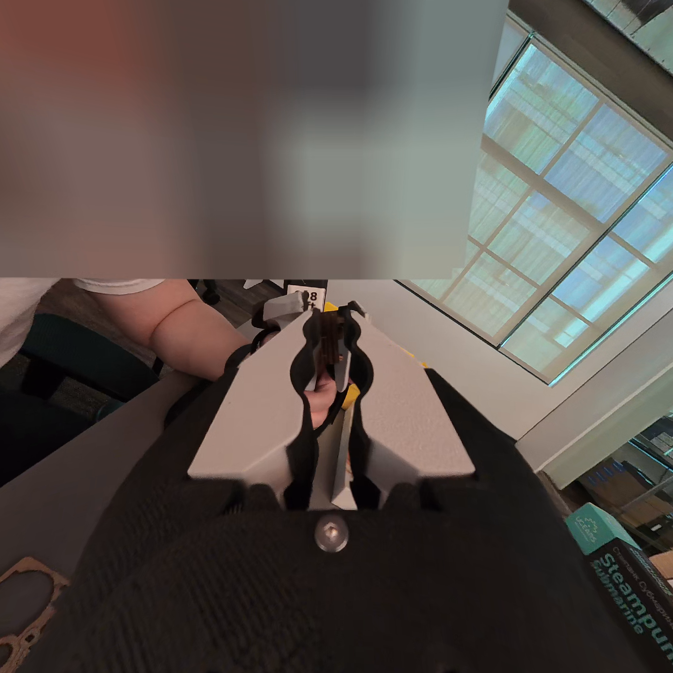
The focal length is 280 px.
the teal-and-black box at (626, 568) depth value - 10.9 inches
the teal-and-black box at (626, 568) → point (580, 223) length - 127.4 inches
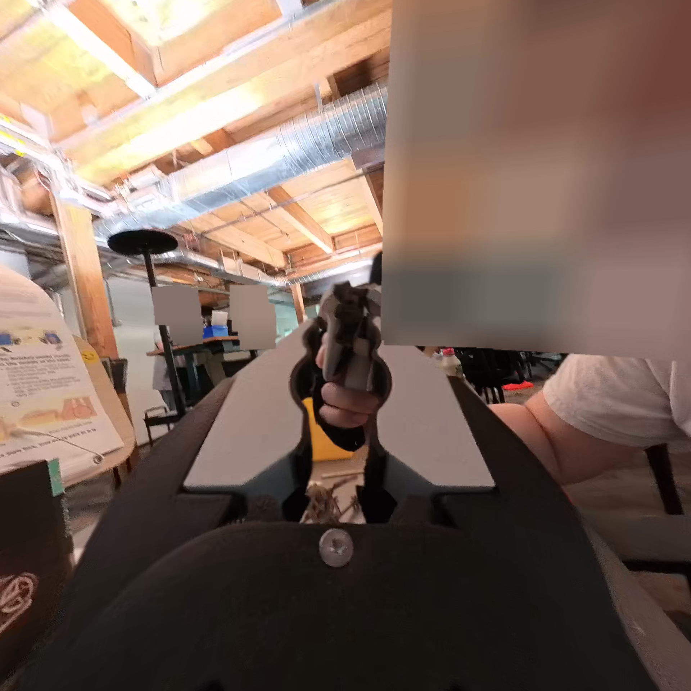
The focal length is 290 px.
the wooden post at (84, 276) depth value - 103.4 inches
point (303, 500) → point (300, 194) length - 198.1 inches
